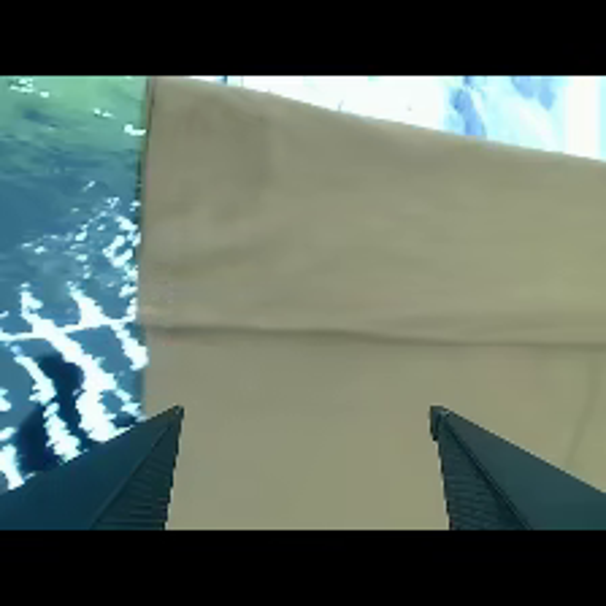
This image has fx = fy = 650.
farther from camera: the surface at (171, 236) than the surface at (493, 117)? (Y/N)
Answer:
N
